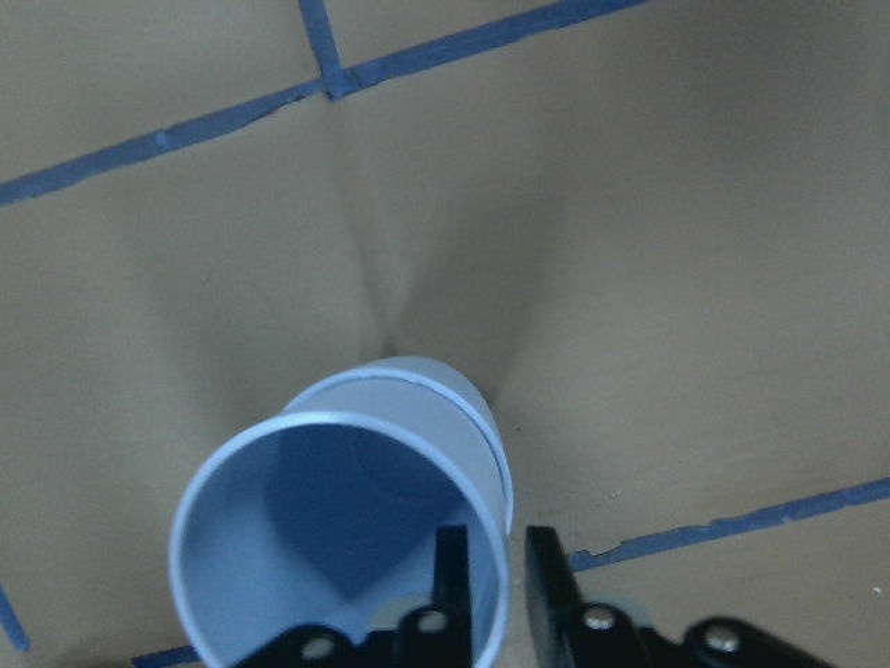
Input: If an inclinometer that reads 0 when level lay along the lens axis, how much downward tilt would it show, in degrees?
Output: about 78 deg
